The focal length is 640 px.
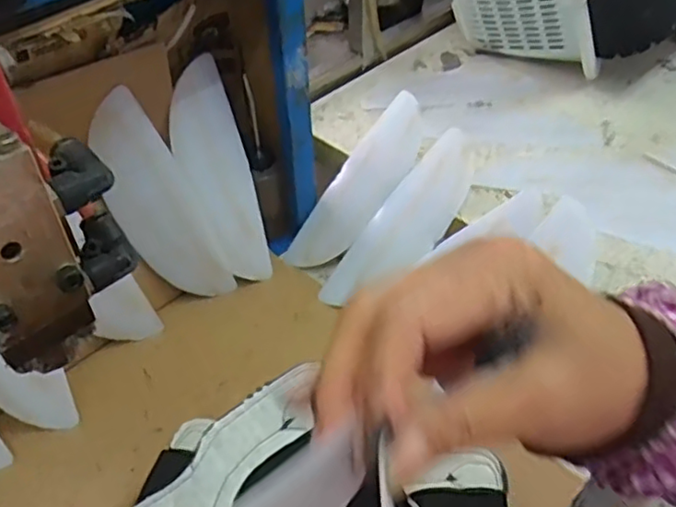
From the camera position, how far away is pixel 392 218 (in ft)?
2.103

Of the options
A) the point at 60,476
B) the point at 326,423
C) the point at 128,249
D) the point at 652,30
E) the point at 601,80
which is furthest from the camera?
the point at 601,80

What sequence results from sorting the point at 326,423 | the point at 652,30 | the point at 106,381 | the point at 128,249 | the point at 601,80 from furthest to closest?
the point at 601,80, the point at 652,30, the point at 106,381, the point at 128,249, the point at 326,423

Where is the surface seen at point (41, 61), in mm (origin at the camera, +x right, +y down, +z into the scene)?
(-223, -145, 480)

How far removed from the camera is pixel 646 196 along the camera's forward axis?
0.653 m

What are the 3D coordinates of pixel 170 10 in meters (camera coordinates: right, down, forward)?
(-0.141, -0.204, 0.536)

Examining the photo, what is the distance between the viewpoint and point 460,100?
2.550 ft

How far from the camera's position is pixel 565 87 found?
0.780m

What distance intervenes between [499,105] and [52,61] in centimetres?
49.8

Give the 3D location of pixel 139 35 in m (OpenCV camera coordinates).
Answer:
(-0.160, -0.175, 0.513)

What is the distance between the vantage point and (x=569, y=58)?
77.5cm

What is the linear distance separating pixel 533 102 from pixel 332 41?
303mm

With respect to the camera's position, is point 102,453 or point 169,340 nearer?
point 102,453

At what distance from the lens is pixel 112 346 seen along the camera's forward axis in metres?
0.594

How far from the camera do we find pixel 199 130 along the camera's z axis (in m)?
0.599

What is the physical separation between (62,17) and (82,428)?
32.8cm

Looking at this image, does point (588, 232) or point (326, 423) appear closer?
point (326, 423)

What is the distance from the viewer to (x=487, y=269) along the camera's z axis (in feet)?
0.638

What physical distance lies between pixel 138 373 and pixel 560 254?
39.6 cm

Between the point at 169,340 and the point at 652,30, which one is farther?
the point at 652,30

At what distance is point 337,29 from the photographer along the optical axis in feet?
3.020

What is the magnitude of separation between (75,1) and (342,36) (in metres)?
0.541

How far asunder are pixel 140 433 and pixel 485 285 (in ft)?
1.394
